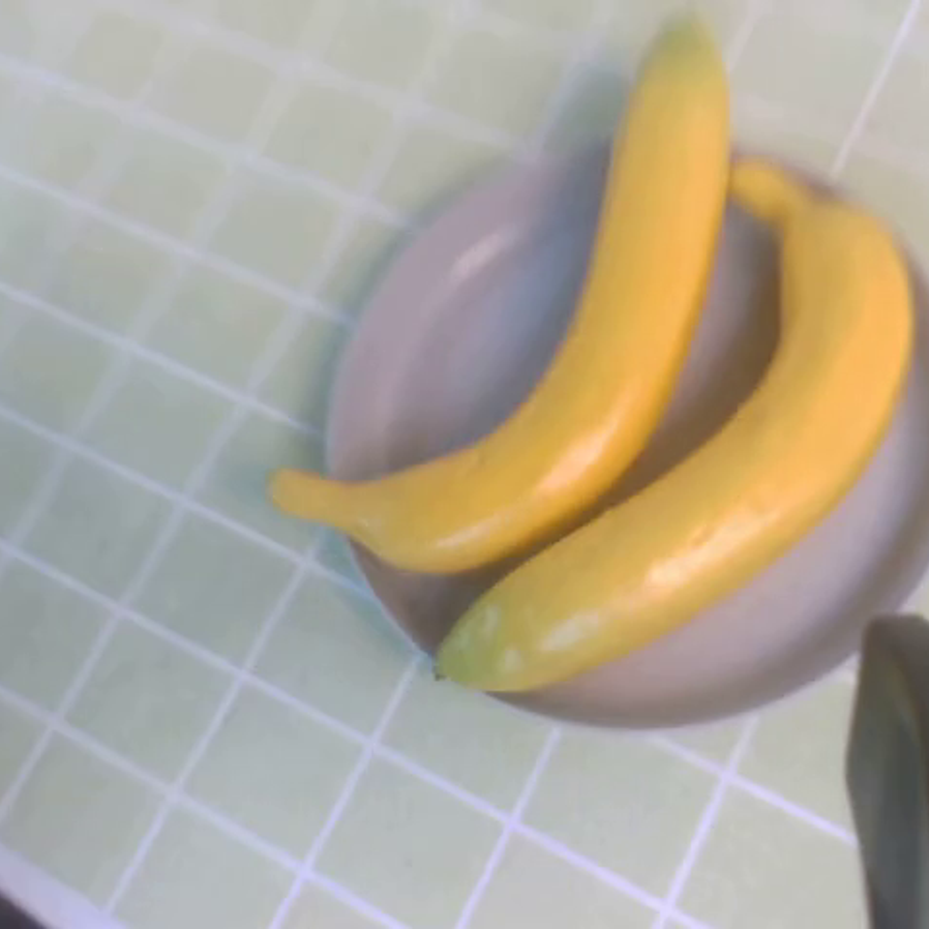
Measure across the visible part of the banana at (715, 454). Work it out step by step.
Actual size ≈ 15.6 cm
Edge pixels: (582, 671), (864, 213)
Size in the image = √((864 − 582)² + (671 − 213)²) = 538 px
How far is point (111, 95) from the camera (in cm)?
44.4
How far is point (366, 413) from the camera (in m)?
0.373
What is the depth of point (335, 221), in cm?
41.0
